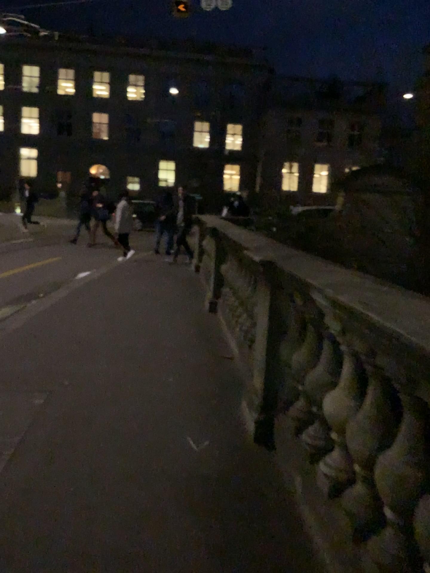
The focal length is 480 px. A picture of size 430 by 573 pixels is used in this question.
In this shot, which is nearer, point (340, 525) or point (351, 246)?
point (340, 525)

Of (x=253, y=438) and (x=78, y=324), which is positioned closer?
(x=253, y=438)

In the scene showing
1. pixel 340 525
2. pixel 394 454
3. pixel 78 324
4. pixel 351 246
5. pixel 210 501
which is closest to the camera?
pixel 394 454

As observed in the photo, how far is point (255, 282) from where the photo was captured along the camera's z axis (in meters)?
3.84

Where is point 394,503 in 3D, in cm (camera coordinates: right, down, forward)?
(53, 66, 142)

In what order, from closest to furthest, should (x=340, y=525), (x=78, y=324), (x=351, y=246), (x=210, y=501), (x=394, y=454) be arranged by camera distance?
(x=394, y=454), (x=340, y=525), (x=210, y=501), (x=351, y=246), (x=78, y=324)

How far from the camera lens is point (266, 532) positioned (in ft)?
6.48

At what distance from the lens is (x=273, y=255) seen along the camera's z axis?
2697mm

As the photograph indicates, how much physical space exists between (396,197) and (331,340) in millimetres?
697

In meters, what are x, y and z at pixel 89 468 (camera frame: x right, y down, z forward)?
(-0.61, 0.92, 2.37)

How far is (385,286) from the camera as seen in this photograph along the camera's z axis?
5.70 ft

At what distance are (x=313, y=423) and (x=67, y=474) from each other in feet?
4.00

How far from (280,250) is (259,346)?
0.74 metres

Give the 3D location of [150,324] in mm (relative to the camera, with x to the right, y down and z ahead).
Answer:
(-659, 457, 4945)

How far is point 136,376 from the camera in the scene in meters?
3.61

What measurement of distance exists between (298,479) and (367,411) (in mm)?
647

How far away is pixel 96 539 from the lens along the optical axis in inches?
73.9

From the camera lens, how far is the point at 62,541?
1.86 metres

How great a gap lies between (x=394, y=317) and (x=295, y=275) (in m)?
0.97

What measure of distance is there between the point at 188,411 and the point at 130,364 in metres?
0.95

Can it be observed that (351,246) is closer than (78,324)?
Yes

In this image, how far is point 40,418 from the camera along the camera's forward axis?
2.87 meters

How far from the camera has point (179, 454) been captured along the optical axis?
253 centimetres
